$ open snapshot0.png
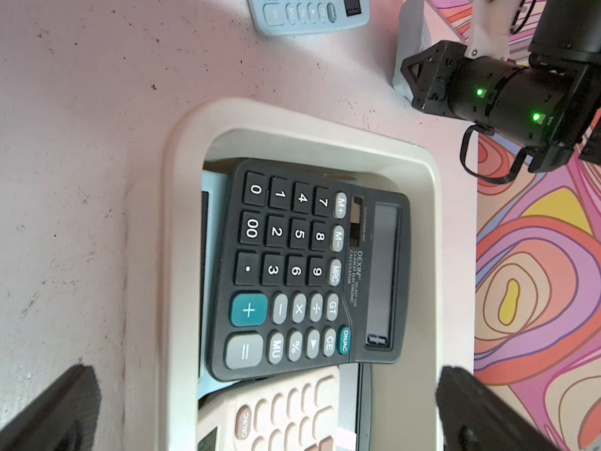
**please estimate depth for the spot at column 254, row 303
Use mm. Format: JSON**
{"result_mm": 189}

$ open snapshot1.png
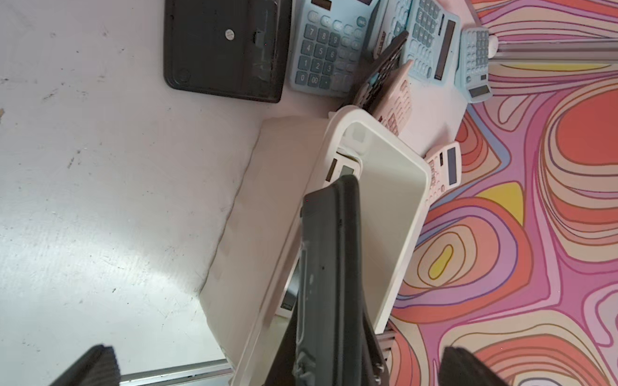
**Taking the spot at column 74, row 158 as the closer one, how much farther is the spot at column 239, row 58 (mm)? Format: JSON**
{"result_mm": 53}

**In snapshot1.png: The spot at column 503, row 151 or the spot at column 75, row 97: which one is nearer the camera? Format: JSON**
{"result": "spot at column 75, row 97"}

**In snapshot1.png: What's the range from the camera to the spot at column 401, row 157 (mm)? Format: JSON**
{"result_mm": 382}

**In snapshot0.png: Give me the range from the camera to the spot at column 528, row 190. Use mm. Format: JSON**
{"result_mm": 721}

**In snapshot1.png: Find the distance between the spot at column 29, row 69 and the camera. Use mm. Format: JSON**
{"result_mm": 234}

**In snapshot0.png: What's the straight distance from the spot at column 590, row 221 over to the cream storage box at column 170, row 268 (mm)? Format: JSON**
{"result_mm": 800}

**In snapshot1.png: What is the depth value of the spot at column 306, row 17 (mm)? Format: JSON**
{"result_mm": 370}

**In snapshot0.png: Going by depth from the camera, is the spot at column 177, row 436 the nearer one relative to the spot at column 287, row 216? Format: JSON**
{"result": true}

